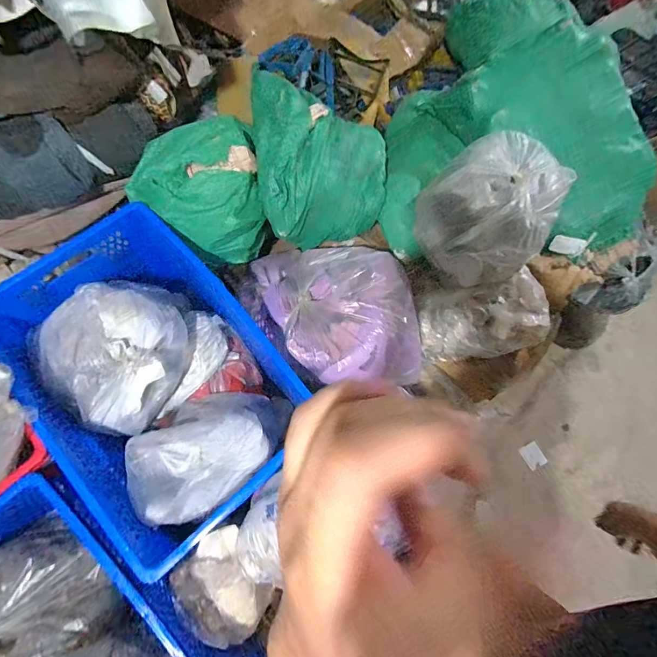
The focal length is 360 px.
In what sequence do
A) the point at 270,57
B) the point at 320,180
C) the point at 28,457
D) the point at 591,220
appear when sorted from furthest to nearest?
the point at 270,57 > the point at 591,220 > the point at 320,180 > the point at 28,457

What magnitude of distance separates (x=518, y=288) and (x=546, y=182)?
0.985 feet

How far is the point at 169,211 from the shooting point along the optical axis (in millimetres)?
978

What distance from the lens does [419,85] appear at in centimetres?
170.4

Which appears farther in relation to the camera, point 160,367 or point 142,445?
point 160,367

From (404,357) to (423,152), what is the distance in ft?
2.704

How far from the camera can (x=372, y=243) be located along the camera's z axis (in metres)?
1.309

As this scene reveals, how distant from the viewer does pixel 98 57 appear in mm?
921

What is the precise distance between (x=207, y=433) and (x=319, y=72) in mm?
1356

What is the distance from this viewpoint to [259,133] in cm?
105.9

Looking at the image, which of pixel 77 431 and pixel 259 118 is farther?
pixel 259 118

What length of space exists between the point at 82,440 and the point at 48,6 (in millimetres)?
899

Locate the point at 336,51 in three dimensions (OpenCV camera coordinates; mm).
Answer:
(30, -1068, 1428)

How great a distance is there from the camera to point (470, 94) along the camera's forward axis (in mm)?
1163

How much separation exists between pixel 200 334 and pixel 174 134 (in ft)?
1.890

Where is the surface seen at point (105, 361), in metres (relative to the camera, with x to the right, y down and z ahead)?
(-0.521, 0.079, 0.825)

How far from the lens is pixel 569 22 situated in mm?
1080

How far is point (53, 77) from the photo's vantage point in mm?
877

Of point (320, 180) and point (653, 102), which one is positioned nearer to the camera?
point (320, 180)

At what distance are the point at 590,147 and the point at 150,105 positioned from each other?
1334 mm

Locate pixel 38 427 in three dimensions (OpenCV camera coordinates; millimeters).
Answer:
(-642, 220, 776)

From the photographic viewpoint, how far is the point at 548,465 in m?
1.422

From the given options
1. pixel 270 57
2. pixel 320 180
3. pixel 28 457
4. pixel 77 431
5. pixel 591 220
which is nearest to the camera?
pixel 28 457
